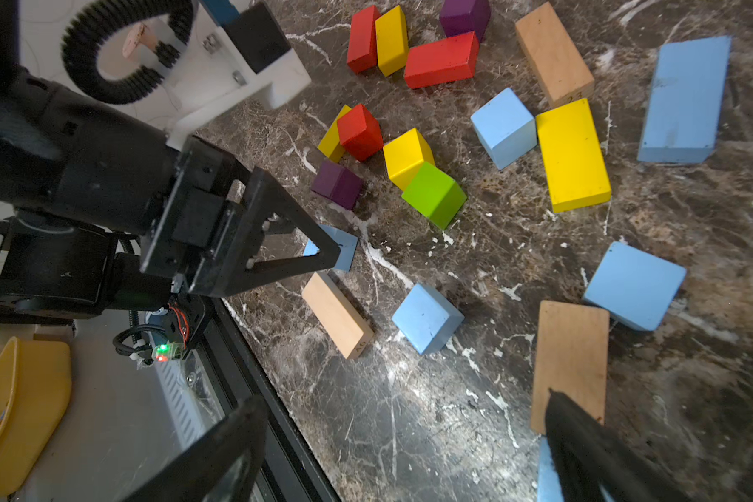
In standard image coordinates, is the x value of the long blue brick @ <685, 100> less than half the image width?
No.
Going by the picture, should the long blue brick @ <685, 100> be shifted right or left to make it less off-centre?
Left.
